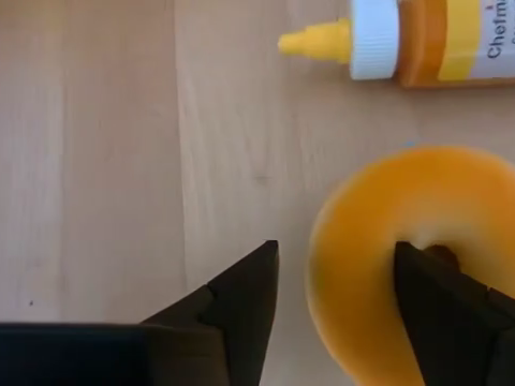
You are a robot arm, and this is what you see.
[INFO] lateral gap to the orange doughnut (inches): 1.3 to the right
[INFO] gripper line to the yellow candy-colour bottle, vertical (wrist cam) (inches): 2.5 up
[INFO] the yellow candy-colour bottle L/R: right
[INFO] fingertips to the yellow candy-colour bottle along approach axis (inches): 0.9
